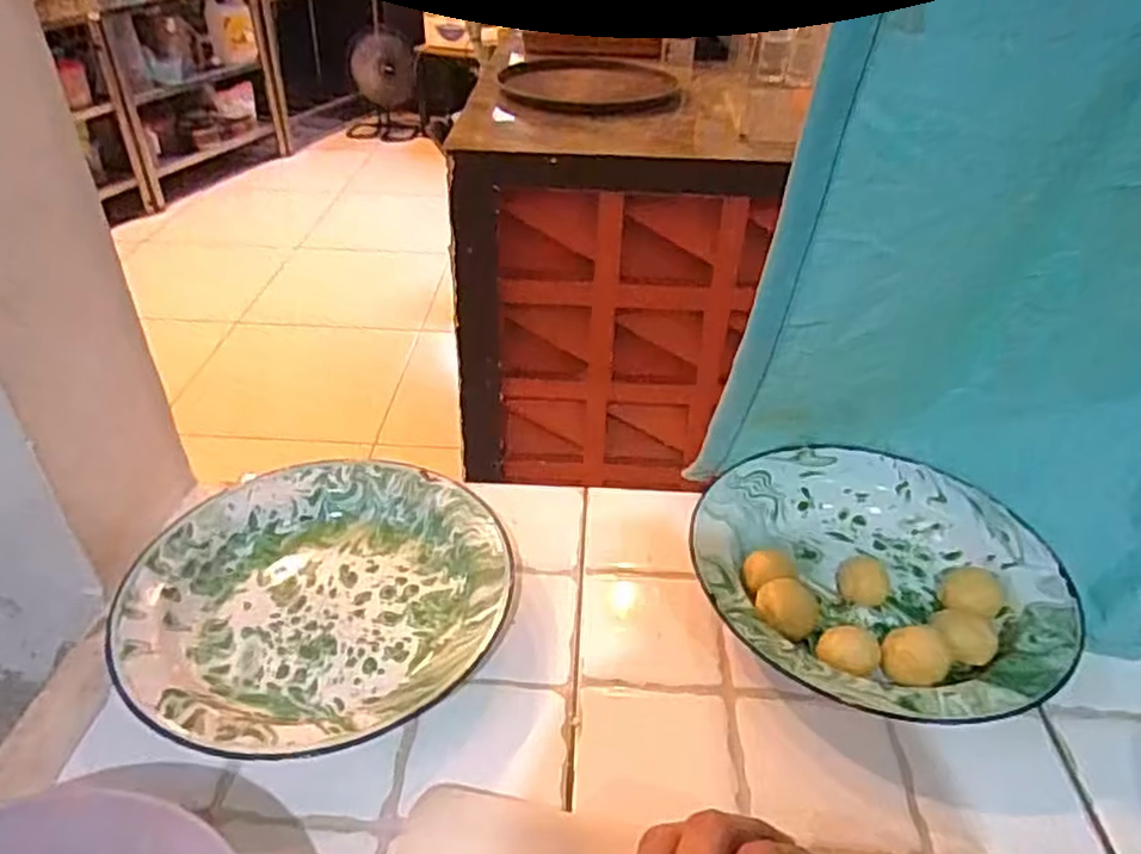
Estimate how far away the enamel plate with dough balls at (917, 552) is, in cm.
47.5
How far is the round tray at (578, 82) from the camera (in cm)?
147.0
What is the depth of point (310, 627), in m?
0.435
